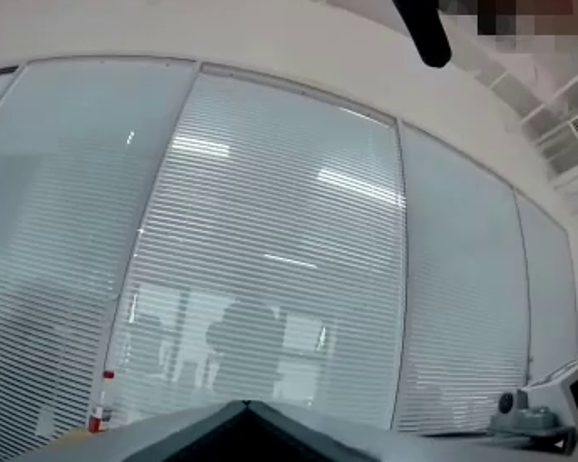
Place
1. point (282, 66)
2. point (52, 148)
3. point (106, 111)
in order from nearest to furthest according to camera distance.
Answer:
point (52, 148) → point (106, 111) → point (282, 66)

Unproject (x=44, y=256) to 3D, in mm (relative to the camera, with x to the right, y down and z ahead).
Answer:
(-844, 51, 639)

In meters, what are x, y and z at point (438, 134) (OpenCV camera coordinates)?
(0.897, -0.598, 1.459)

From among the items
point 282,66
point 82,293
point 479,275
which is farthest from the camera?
point 282,66

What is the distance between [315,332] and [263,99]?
1.064 metres

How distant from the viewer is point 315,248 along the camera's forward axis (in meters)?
0.950

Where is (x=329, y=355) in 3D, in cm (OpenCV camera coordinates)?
(15.0, 42.4, 80.6)

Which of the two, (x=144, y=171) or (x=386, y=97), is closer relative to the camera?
(x=144, y=171)

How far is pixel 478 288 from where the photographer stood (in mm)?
1125

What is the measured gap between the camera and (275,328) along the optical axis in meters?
0.794

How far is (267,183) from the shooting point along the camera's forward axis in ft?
3.293

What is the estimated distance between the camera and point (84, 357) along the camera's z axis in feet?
1.856

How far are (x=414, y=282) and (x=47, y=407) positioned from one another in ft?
4.755

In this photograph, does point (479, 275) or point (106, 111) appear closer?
point (106, 111)

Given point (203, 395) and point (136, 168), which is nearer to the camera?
point (203, 395)

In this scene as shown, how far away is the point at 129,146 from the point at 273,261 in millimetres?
740

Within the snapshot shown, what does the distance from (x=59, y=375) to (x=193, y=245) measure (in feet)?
2.109

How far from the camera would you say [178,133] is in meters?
0.987

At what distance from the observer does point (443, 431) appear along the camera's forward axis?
0.807m

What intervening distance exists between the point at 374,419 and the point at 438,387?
33.4 centimetres

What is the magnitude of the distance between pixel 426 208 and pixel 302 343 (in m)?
0.876

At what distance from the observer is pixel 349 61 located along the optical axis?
4.917 feet

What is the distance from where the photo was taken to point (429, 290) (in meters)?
1.022
